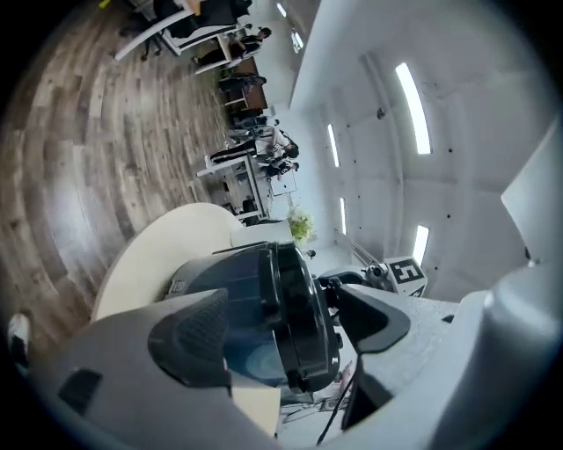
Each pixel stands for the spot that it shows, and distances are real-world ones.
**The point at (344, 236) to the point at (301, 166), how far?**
about 334.0 cm

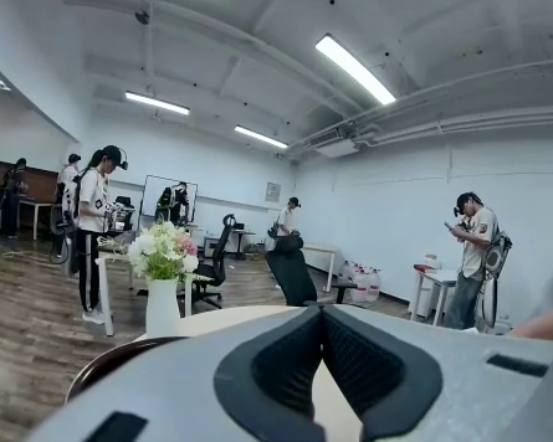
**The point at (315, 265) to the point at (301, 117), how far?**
about 363.5 cm

